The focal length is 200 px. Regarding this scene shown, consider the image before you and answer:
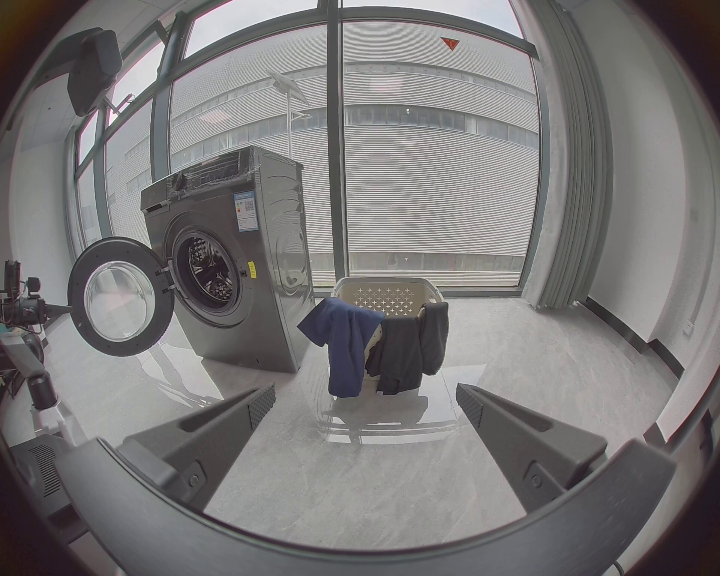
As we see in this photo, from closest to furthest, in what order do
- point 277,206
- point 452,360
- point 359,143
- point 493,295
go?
point 277,206
point 452,360
point 359,143
point 493,295

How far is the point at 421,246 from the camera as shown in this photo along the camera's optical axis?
4.237 feet

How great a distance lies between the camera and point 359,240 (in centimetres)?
129.3

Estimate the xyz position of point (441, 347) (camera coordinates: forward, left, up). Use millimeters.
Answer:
(596, -266, -194)

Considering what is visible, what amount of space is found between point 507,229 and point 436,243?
0.575m

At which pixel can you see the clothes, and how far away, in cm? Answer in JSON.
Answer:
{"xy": [399, 351], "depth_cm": 59.5}

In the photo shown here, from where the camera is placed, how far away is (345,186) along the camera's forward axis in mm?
1145

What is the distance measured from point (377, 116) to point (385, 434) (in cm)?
155.1

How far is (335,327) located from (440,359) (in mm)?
367

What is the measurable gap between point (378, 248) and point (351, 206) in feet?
1.095

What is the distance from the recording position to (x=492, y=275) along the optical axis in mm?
1357

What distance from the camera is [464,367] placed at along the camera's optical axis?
2.511ft

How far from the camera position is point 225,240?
51.9 centimetres

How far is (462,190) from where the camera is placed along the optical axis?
111.2 cm

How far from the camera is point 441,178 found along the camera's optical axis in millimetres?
1090

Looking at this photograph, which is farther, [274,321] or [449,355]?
[449,355]

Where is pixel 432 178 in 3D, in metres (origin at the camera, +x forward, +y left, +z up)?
(1.096, -0.457, 0.689)

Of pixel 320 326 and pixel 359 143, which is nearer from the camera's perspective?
pixel 320 326
